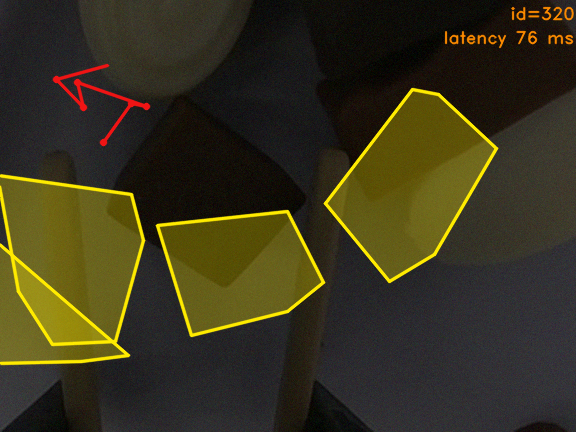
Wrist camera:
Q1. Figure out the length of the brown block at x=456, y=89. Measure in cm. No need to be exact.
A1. 3

